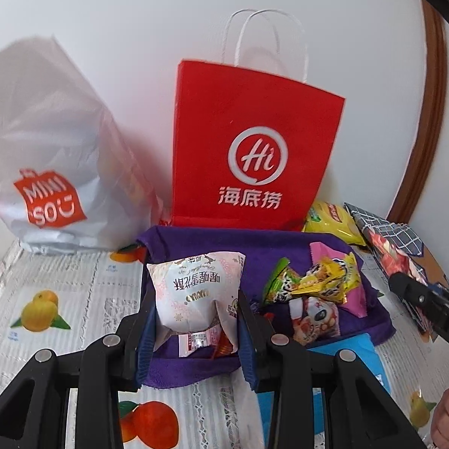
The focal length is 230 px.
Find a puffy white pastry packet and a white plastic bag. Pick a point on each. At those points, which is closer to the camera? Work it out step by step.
Puffy white pastry packet: at (197, 289), depth ≈ 10.2 cm
White plastic bag: at (57, 169), depth ≈ 22.1 cm
Compare the depths: 10.2 < 22.1
Closer to the camera: puffy white pastry packet
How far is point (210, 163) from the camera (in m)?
0.30
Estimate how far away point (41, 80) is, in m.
0.15
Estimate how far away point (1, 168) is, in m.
0.20
